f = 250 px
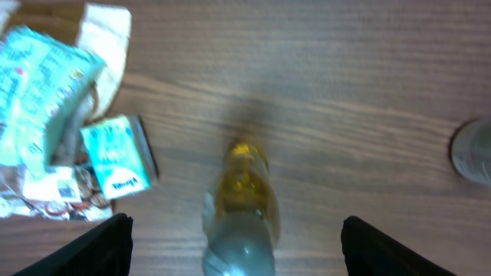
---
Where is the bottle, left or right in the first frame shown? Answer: Right
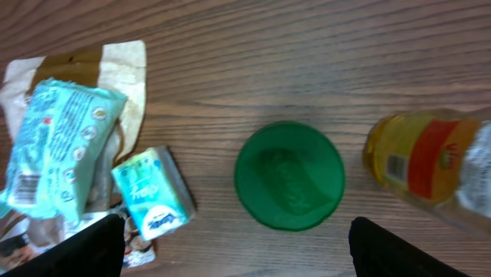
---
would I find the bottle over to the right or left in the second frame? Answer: Right
